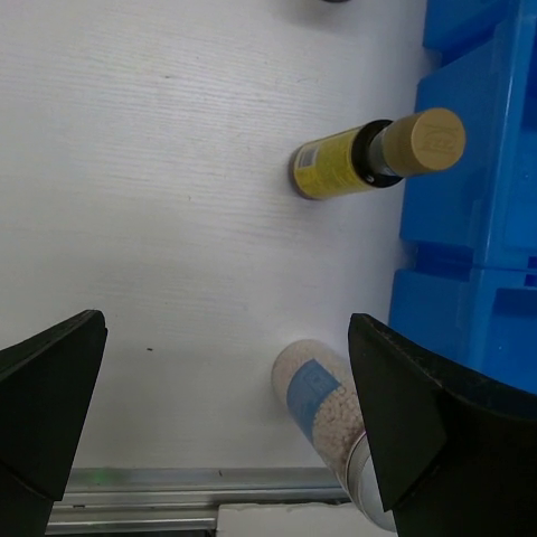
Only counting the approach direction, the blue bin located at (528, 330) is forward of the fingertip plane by 13.1 cm.
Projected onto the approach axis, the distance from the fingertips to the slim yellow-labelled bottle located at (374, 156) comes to 10.5 cm.
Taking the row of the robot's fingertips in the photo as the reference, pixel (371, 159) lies above it.
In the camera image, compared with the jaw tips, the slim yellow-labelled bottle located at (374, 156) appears higher.
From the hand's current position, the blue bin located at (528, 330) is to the right.
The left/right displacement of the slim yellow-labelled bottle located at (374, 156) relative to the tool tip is 7.3 cm right.
